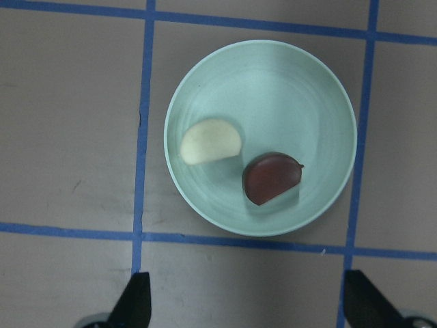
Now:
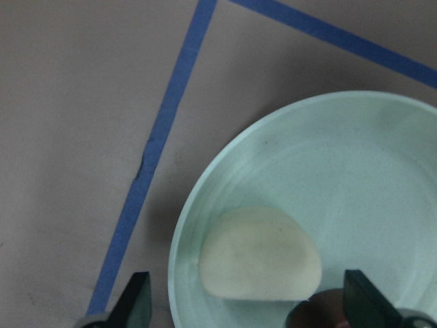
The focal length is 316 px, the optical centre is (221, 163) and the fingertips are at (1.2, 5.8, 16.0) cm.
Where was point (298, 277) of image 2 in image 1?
[228, 142]
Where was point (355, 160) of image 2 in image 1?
[251, 82]
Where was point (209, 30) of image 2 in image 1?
[155, 38]
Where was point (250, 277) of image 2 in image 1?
[205, 148]
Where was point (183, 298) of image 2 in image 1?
[179, 176]
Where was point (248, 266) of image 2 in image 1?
[202, 143]
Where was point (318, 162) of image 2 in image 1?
[232, 89]
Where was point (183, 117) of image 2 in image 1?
[154, 86]
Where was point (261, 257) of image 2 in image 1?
[207, 137]
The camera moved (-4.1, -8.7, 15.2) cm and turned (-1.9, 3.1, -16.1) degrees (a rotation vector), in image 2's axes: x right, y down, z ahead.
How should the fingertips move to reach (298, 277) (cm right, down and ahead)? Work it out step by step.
Match in image 1: (228, 142)
Lens distortion: small
Corrected for the turn = (228, 142) rotated by (1.9, -3.1, 16.1) degrees = (218, 132)
Shift in y = 132 − 277 = -145 px
Pixels from centre = 132 − 163 = -31 px
Depth = (focal length × move down − pixels from centre × move ahead) / shift = (316 × (-8.7) − (-31) × 15.2) / (-145) = (-2749.2 − (-471.2)) / (-145) = -2278 / (-145) = 15.7 cm
Right of the camera = (x − centre x) × depth / focal length = (298 − 221) × 15.7 / 316 = 3.8 cm
Down from the camera = (y − centre y) × depth / focal length = (277 − 163) × 15.7 / 316 = 5.7 cm
From the fingertips = (right, down, depth) − fingertips = (3.8, 5.7, 15.7) − (1.2, 5.8, 16.0) = (2.6, -0.1, -0.3) cm
If I closed now, would that point be between the fingertips? maybe
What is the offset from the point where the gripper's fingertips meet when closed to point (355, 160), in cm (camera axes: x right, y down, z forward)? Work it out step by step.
Match in image 1: (251, 82)
Lens distortion: small
Corrected for the turn = (251, 82) rotated by (1.9, -3.1, 16.1) degrees = (257, 81)
Shift in x = 257 − 355 = -98 px
Pixels from centre = 257 − 221 = 36 px
Depth = (focal length × move right − pixels from centre × move ahead) / shift = (316 × (-4.1) − 36 × 15.2) / (-98) = (-1295.6 − 547.2) / (-98) = -1842.8 / (-98) = 18.8 cm
Right of the camera = (x − centre x) × depth / focal length = (355 − 221) × 18.8 / 316 = 8.0 cm
Down from the camera = (y − centre y) × depth / focal length = (160 − 163) × 18.8 / 316 = -0.2 cm
From the fingertips = (right, down, depth) − fingertips = (8.0, -0.2, 18.8) − (1.2, 5.8, 16.0) = (6.8, -6.0, 2.8) cm
If I closed now, would that point be between the fingertips? no
